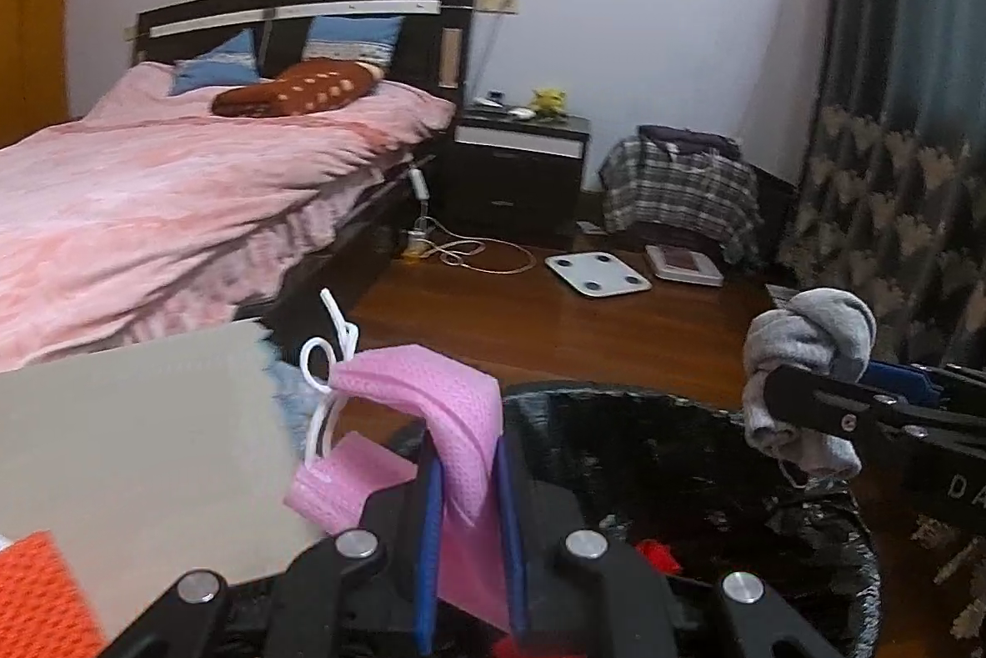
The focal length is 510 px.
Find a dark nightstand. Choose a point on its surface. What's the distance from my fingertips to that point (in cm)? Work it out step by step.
Where the fingertips would meet: at (468, 458), depth ~ 13.1 cm
Dark nightstand: at (509, 181), depth ~ 183.3 cm
Ahead = object depth - fingertip depth = 183.3 - 13.1 = 170.2 cm
Right of the fingertips ~ 14.7 cm
Down from the fingertips ~ -55.9 cm
Distance = sqrt(ahead**2 + right**2 + down**2) = sqrt(170.2**2 + 14.7**2 + (-55.9)**2) = 179.7 cm
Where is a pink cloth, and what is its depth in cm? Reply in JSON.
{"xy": [37, 248], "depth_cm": 54.1}
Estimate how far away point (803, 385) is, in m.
0.14
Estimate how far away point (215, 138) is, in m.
1.14
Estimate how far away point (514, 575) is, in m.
0.08
